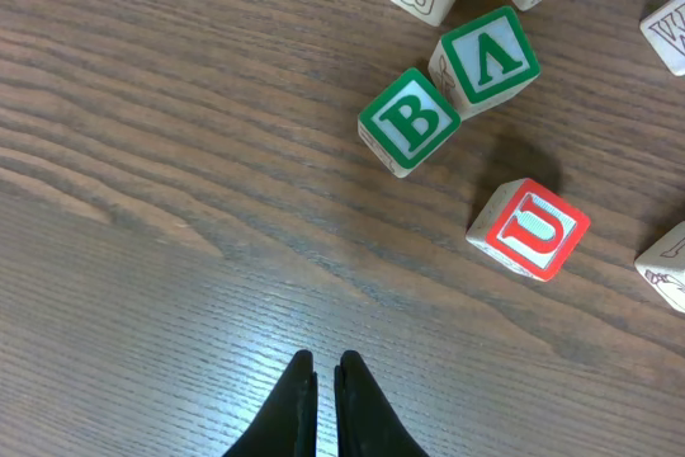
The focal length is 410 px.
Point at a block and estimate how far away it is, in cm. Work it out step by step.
Position in the image: (409, 121)
Edge pixels: (381, 94), (432, 151)
Apparent size = √((432 − 381)² + (151 − 94)²) = 76 px
Real size ≈ 3.0 cm
Depth = focal length × real size / apparent size = 410 × 3.0 / 76 = 16.2 cm
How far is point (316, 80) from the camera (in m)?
0.195
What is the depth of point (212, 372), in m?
0.202
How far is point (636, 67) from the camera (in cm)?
18.2
